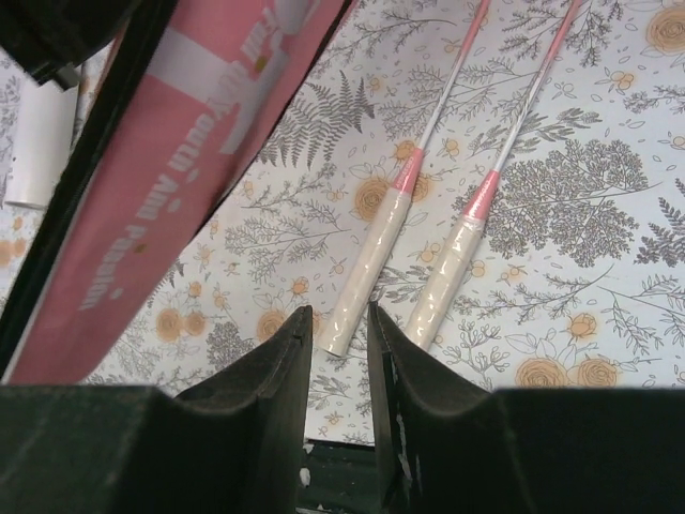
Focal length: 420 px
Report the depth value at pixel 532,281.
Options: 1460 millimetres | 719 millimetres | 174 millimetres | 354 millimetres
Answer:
354 millimetres
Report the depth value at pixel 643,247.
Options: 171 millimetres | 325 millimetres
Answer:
325 millimetres
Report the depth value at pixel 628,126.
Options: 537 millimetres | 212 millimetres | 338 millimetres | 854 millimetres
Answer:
338 millimetres
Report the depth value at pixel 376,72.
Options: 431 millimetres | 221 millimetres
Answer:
431 millimetres
